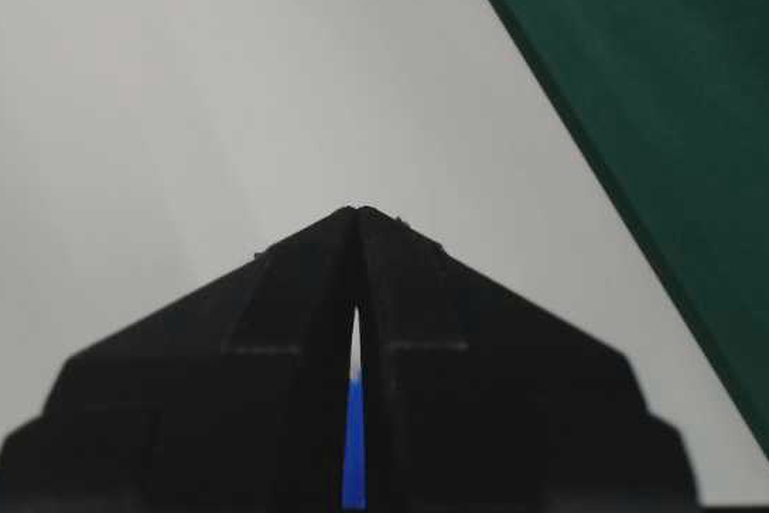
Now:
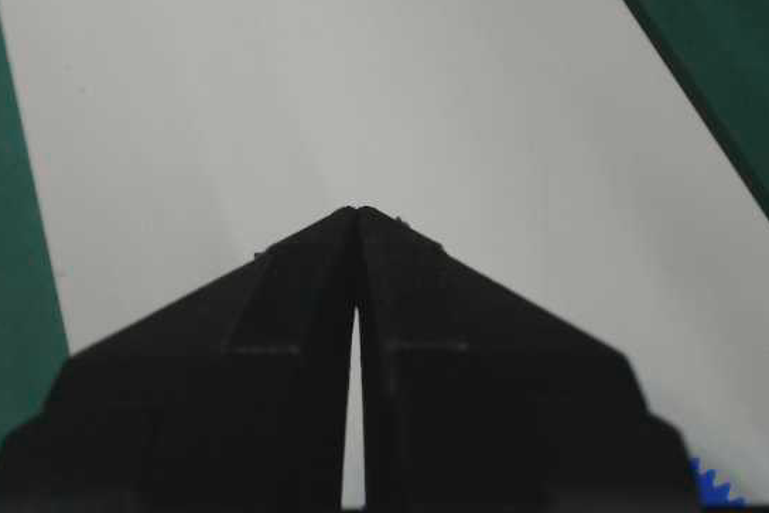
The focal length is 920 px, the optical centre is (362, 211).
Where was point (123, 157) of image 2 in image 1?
[15, 186]
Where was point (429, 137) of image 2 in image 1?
[323, 168]
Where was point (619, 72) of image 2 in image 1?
[504, 106]
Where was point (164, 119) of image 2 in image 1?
[57, 147]
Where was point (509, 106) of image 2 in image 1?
[400, 138]
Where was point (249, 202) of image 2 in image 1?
[145, 233]
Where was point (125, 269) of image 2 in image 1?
[18, 301]
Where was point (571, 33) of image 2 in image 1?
[459, 66]
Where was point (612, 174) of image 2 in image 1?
[498, 206]
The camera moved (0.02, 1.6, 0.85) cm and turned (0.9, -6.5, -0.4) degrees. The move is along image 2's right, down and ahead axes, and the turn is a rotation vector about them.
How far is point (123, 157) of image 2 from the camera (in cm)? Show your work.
Same point in image 1: (15, 186)
Lens distortion: small
Without the rotation = (15, 186) rotated by (-0.9, 6.5, 0.4) degrees = (130, 199)
Disparity in y = 199 - 157 = 42 px
Pixels from centre = 199 - 211 = -12 px
Depth = (focal length * move down - pixels from centre * move ahead) / disparity = (920 * 1.6 - (-12) * 0.85) / 42 = (1472 - (-10.2)) / 42 = 1482.2 / 42 = 35.3 cm
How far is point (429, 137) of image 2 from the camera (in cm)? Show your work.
Same point in image 1: (323, 168)
Lens distortion: small
Without the rotation = (323, 168) rotated by (-0.9, 6.5, 0.4) degrees = (428, 183)
Disparity in y = 183 - 137 = 46 px
Pixels from centre = 183 - 211 = -28 px
Depth = (focal length * move down - pixels from centre * move ahead) / disparity = (920 * 1.6 - (-28) * 0.85) / 46 = (1472 - (-23.8)) / 46 = 1495.8 / 46 = 32.5 cm
